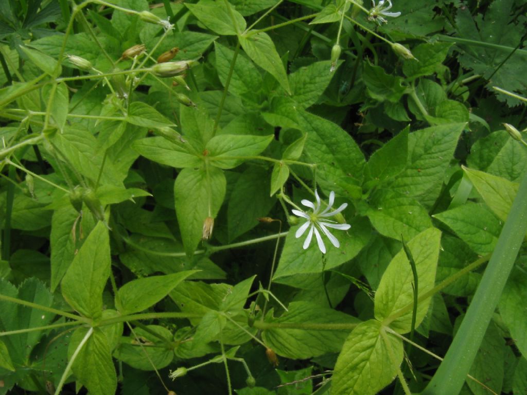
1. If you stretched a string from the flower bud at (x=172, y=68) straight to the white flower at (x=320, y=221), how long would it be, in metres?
~0.077 metres.
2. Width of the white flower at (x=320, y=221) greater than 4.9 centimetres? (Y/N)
N.
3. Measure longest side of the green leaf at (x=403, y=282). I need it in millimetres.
~34 millimetres.
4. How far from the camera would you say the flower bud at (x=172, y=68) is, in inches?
~9.4 inches.
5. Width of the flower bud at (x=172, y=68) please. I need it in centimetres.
~0.5 centimetres.
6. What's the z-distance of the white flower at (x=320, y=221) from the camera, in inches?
~10.6 inches.
